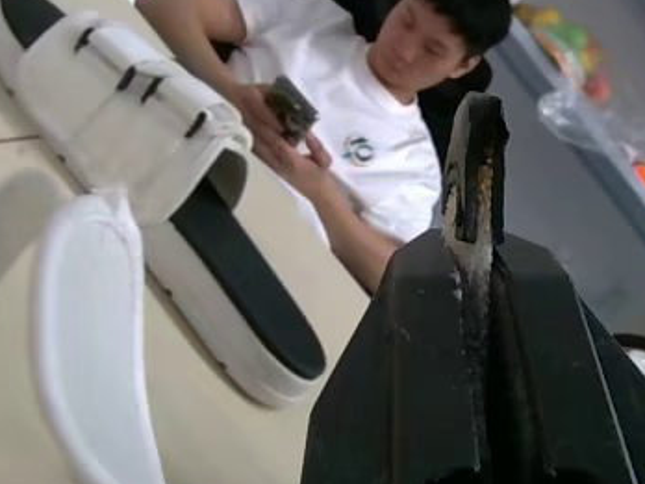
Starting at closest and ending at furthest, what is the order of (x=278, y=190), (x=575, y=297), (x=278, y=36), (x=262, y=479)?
(x=575, y=297) → (x=262, y=479) → (x=278, y=190) → (x=278, y=36)

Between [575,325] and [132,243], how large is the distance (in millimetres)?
137

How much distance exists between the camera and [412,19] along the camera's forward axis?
1167 mm

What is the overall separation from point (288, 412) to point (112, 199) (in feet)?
0.77

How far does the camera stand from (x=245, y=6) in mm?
1189

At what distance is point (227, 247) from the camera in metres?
0.39

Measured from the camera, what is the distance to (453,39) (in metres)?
1.16

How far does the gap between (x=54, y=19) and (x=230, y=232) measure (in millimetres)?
144

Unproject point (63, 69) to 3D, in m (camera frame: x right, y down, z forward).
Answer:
(-0.121, -0.082, 0.351)

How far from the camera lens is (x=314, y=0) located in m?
1.26

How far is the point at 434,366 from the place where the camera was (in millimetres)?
64

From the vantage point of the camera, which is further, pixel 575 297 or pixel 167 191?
pixel 167 191

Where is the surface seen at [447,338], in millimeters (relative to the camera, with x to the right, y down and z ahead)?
(12, 9, 67)

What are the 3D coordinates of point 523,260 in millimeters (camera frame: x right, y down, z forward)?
(22, 2, 78)

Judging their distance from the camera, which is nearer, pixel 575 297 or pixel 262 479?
pixel 575 297

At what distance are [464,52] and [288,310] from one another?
2.918ft

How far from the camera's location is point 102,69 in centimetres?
35.1

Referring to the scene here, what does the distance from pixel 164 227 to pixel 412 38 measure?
90.4cm

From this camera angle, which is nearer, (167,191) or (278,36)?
(167,191)

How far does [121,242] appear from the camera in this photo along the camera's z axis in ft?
0.58

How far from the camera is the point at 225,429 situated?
1.083 feet

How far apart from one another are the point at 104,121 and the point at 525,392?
32.0 cm

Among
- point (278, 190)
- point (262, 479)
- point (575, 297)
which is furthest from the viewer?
point (278, 190)
